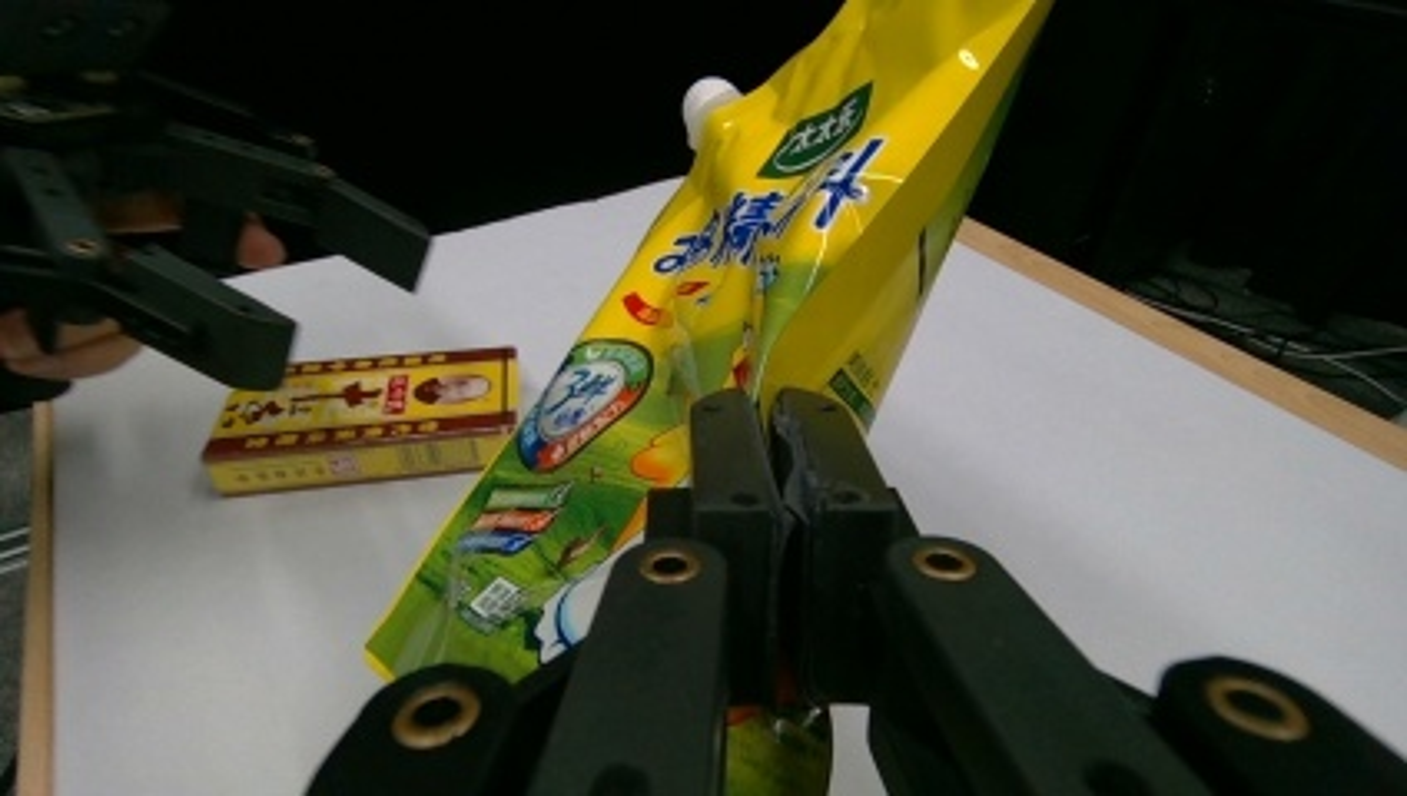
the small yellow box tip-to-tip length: 11.9 cm
